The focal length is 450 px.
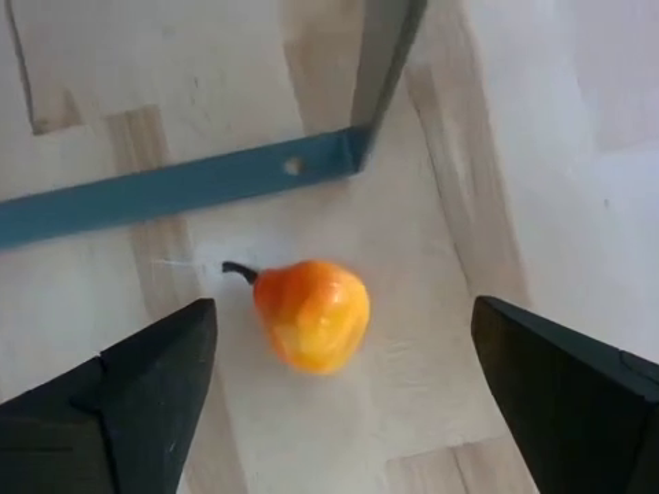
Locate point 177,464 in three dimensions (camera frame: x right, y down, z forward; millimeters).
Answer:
(-28, 41, 82)

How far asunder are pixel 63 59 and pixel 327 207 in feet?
0.33

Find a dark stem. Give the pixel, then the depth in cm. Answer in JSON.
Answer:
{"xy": [240, 271], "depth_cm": 14.2}

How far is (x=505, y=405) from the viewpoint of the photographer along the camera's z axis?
0.310 ft

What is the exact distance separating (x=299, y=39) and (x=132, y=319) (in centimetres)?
10.6

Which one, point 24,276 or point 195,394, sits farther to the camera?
point 24,276

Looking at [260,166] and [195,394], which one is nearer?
[195,394]

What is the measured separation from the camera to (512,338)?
0.297ft

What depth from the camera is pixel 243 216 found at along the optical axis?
0.469 ft

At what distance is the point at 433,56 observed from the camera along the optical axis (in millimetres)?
143

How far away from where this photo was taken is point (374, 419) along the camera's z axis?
0.467ft

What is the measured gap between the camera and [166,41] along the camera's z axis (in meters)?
0.14

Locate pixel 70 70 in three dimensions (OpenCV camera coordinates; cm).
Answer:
(-8.6, -5.8, 14.3)

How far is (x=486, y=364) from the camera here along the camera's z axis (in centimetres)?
10.2

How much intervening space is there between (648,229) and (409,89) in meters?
0.09

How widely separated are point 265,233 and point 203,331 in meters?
0.05

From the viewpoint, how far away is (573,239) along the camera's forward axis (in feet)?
0.47

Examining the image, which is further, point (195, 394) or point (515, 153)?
point (515, 153)
